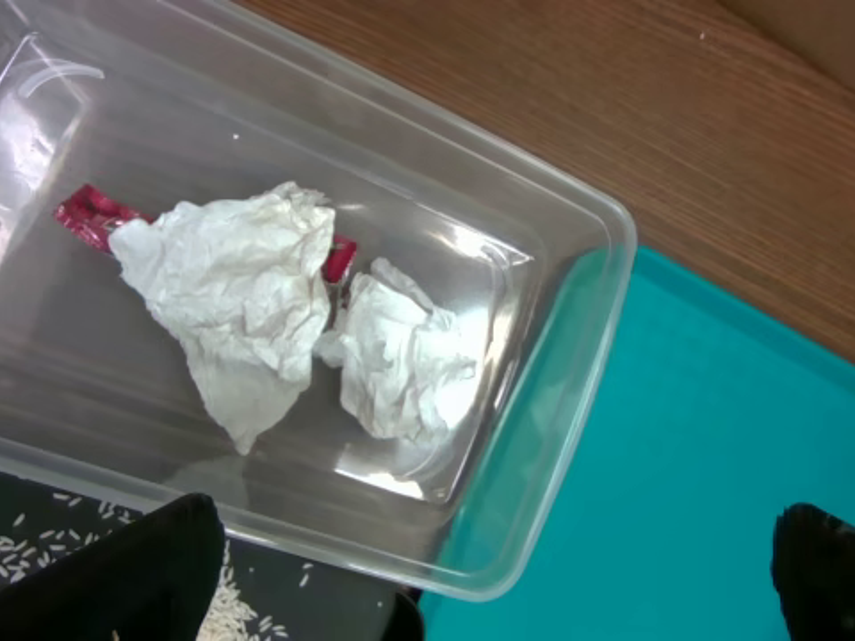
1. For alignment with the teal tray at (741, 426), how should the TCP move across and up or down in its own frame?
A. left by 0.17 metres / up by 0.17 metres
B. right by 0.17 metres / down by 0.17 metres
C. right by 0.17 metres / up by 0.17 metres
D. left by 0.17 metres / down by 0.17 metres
B
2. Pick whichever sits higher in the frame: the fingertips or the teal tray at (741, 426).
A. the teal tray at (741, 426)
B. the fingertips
A
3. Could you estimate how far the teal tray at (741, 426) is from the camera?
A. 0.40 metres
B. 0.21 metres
A
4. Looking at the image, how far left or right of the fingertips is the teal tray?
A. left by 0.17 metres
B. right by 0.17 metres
B
